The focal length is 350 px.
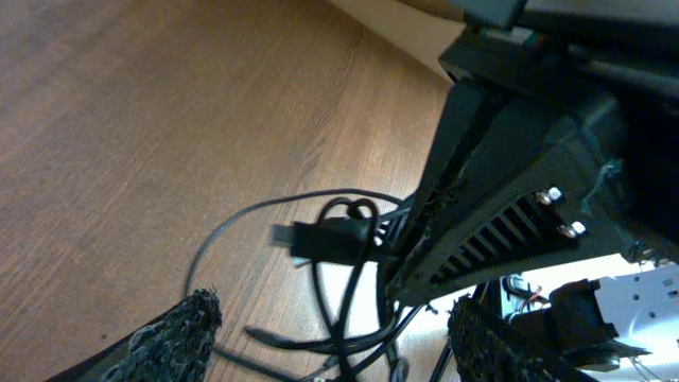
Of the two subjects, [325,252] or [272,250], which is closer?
[325,252]

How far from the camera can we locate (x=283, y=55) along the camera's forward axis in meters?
0.574

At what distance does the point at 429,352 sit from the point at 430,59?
2.007 ft

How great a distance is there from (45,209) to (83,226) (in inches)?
1.37

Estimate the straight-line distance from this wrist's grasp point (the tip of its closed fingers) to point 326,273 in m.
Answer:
0.326

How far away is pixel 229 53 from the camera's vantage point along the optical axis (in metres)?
0.518

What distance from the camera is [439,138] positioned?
0.372 ft

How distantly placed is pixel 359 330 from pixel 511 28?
0.363 metres

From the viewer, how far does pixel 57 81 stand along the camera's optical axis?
0.377 meters

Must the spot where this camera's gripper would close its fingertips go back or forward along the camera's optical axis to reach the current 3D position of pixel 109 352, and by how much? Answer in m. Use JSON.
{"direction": "back", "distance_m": 0.033}

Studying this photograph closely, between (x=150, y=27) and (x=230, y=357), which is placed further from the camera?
(x=150, y=27)

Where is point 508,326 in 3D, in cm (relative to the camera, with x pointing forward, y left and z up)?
(7.6, -3.7, -3.0)

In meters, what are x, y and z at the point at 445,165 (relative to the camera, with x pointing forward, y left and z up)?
(0.109, -0.033, 0.008)

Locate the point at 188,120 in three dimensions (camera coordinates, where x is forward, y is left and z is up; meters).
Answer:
(0.430, 0.190, 0.089)

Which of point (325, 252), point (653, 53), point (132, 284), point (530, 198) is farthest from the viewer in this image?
point (132, 284)

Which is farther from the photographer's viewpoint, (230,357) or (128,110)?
(128,110)

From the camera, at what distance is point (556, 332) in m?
0.385

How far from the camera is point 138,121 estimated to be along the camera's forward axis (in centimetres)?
39.8

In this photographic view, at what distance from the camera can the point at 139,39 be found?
45.5cm

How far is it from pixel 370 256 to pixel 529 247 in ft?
0.178

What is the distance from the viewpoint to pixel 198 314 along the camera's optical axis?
0.284 ft

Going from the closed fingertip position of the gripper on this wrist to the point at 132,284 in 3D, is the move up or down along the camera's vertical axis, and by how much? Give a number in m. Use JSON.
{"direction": "down", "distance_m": 0.053}

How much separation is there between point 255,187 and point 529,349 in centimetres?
38.8

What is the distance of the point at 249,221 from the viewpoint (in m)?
0.401

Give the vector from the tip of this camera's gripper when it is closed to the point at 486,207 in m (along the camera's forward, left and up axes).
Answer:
(0.002, -0.042, 0.029)

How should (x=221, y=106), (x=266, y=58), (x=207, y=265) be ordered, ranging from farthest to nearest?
(x=266, y=58) > (x=221, y=106) > (x=207, y=265)

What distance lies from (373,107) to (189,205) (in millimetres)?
369
